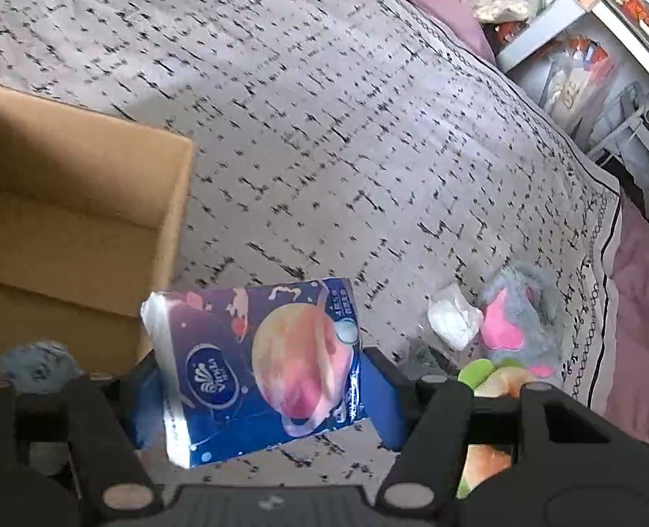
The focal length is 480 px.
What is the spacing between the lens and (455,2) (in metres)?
0.75

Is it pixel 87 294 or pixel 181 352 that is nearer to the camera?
pixel 181 352

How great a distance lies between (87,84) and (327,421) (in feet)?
1.14

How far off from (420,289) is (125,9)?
0.38 meters

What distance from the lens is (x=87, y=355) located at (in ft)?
0.83

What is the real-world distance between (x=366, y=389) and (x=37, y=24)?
0.42 m

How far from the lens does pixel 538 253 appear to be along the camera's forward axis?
492 mm

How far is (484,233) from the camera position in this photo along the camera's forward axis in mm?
460

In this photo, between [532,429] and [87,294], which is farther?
[87,294]

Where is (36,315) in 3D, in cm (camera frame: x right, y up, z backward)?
(-17.0, -3.3, -24.7)

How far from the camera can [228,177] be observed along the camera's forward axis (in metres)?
0.36

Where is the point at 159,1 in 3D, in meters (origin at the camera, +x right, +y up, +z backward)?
(-0.168, 0.275, -0.427)

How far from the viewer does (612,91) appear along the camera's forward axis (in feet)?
3.33

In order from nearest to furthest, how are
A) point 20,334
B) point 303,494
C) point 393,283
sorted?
point 303,494 → point 20,334 → point 393,283

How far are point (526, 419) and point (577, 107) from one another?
42.42 inches

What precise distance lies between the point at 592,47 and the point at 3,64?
1.09m

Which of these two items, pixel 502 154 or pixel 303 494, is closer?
pixel 303 494

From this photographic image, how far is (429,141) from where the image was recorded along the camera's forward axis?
502 mm

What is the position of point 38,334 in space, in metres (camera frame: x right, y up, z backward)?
(-0.166, -0.044, -0.244)

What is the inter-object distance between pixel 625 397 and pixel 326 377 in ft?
1.63

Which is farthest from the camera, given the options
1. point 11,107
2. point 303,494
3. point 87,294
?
point 87,294

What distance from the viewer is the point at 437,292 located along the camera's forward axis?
0.39 m

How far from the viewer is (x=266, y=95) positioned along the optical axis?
0.42m
